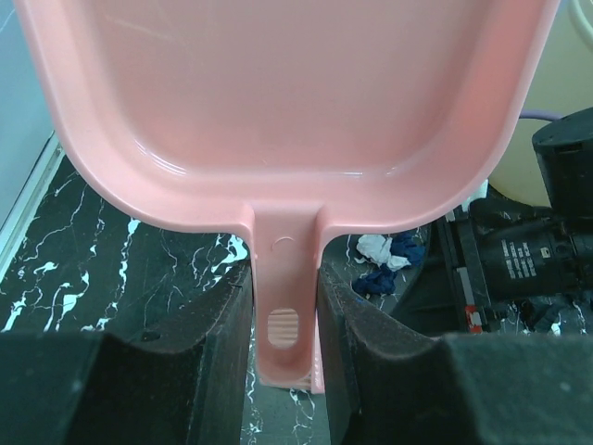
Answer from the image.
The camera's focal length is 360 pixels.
what is distance between point (x=443, y=59) and point (x=24, y=278)
[A] 63cm
[B] 44cm
Answer: [B]
what is distance between point (x=88, y=87) and point (x=37, y=51)
No need to be exact.
Answer: 2cm
what is distance between point (x=183, y=194) and point (x=467, y=267)
[A] 8cm
[B] 23cm
[C] 5cm
[D] 14cm
Answer: [B]
Along the viewing direction, how far away is point (x=88, y=87)?
[A] 5cm
[B] 11cm
[C] 17cm
[D] 7cm
Answer: [B]
Find the difference in distance from the camera, point (x=24, y=278) versus point (x=443, y=59).
[A] 45cm
[B] 27cm
Answer: [B]
I want the one farther from the camera, point (x=467, y=267) or point (x=427, y=138).
[A] point (x=427, y=138)
[B] point (x=467, y=267)
Answer: [B]
